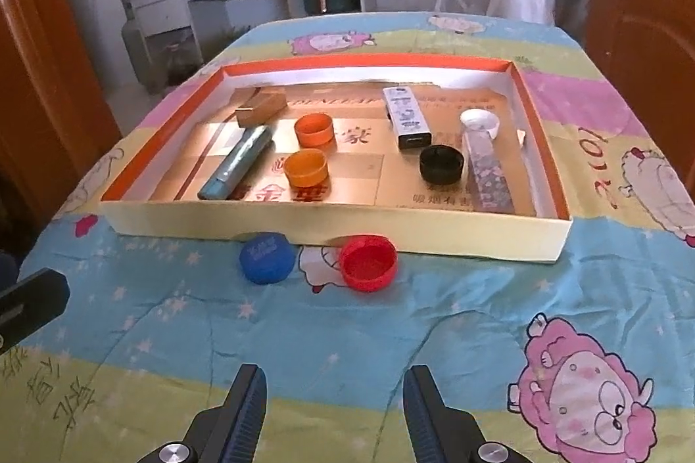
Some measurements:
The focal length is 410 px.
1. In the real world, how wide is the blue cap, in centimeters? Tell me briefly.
It measures about 3.1cm.
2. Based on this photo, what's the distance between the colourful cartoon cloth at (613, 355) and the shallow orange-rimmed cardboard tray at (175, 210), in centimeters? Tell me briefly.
They're about 26.1cm apart.
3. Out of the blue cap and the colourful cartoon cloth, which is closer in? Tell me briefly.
Should be the colourful cartoon cloth.
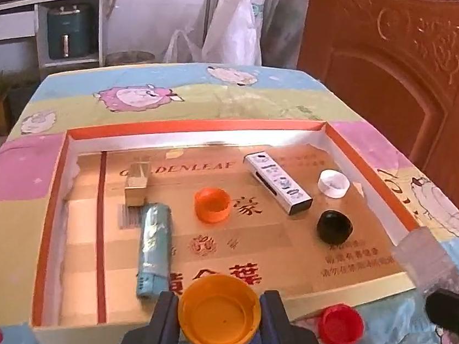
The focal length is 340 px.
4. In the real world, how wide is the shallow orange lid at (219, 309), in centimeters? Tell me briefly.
It measures about 3.0cm.
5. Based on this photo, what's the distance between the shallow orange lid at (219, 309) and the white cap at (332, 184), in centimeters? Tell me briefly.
They're about 22.7cm apart.
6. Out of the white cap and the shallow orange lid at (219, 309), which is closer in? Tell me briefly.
Should be the shallow orange lid.
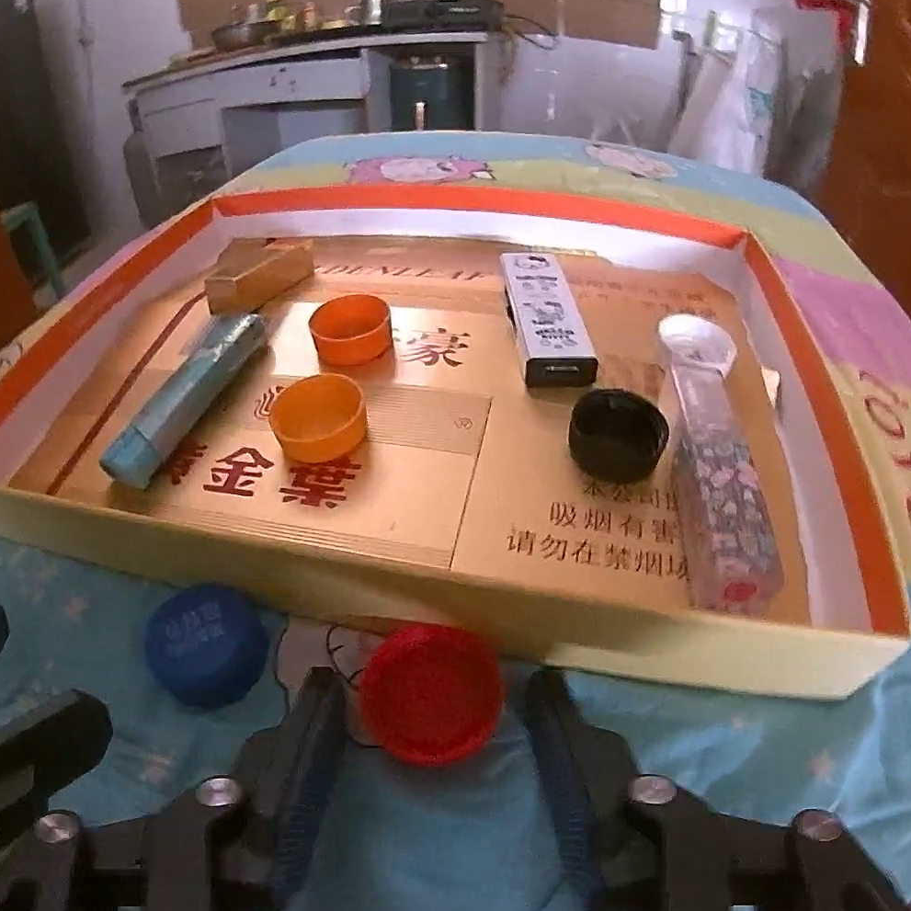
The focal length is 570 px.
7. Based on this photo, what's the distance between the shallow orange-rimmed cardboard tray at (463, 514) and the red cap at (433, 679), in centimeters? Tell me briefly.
They're about 5.3cm apart.
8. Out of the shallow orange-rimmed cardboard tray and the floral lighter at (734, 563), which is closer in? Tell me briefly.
Should be the floral lighter.
